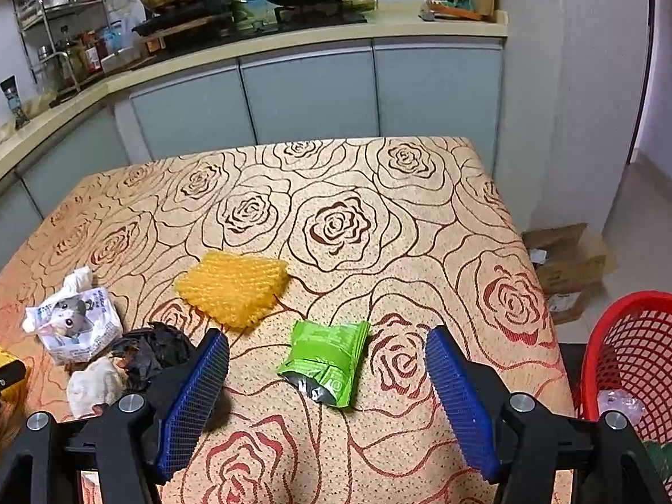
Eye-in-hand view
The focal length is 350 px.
Before I do anything, I need to know how wide the green snack wrapper at column 325, row 356 is. Tell me briefly. -> Roughly 1.6 inches.
Between the green snack wrapper at column 325, row 356 and the yellow sponge at column 237, row 290, what's closest to the camera? Answer in a sentence. -> It looks like the green snack wrapper is nearer.
